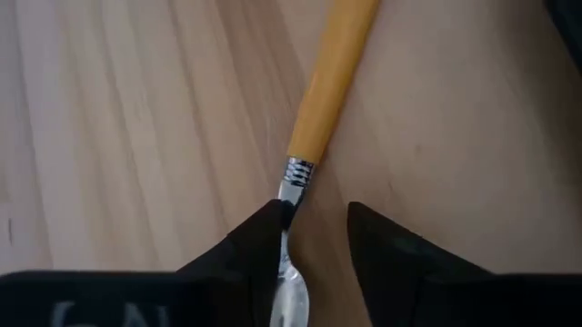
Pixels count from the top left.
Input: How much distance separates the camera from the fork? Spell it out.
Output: Can't see any fork.
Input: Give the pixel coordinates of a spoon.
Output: 332,82
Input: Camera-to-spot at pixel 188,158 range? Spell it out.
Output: Thirteen centimetres.
